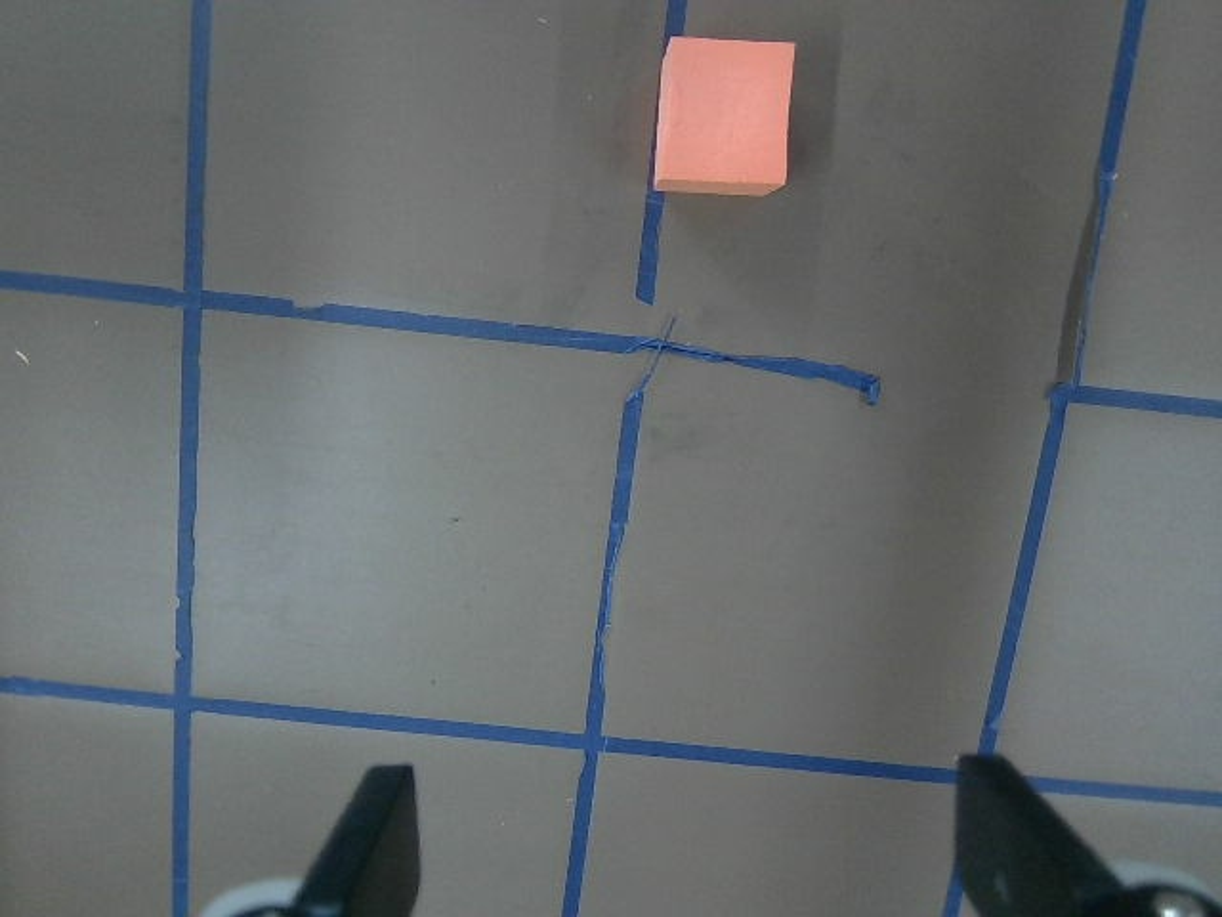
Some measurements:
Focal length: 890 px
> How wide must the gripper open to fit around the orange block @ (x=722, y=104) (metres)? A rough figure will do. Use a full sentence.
Edge to edge, the orange block @ (x=722, y=104) spans 0.06 metres.
